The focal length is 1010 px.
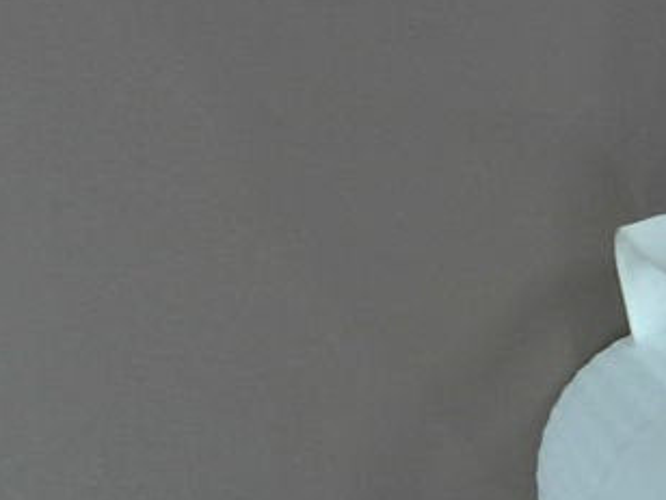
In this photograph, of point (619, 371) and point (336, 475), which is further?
point (336, 475)

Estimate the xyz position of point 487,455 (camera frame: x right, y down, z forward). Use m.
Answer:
(0.038, 0.051, 0.250)

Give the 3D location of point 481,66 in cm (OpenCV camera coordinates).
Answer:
(3.5, -4.4, 23.7)

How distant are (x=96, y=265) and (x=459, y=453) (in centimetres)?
10.0

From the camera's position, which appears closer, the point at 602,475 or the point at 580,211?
the point at 602,475

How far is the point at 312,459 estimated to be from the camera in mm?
251

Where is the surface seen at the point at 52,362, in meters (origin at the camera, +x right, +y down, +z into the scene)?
(-0.068, 0.027, 0.249)

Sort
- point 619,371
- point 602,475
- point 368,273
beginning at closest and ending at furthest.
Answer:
point 602,475 < point 619,371 < point 368,273

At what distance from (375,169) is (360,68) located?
0.080ft

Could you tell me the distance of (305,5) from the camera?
9.29 inches

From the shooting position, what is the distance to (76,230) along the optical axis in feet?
0.80

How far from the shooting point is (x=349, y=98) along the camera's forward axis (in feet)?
0.78

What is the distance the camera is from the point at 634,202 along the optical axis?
240 millimetres

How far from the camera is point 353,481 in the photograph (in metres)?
0.25

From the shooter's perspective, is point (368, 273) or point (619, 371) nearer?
point (619, 371)

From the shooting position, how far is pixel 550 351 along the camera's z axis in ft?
0.81

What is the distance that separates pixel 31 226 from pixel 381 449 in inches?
3.97

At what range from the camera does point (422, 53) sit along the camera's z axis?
237mm

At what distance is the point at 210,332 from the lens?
0.811 ft

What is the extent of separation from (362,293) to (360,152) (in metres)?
0.03

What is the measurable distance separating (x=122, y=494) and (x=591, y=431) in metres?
0.12

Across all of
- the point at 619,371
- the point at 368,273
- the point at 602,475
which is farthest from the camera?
the point at 368,273

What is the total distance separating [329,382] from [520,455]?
0.166 feet
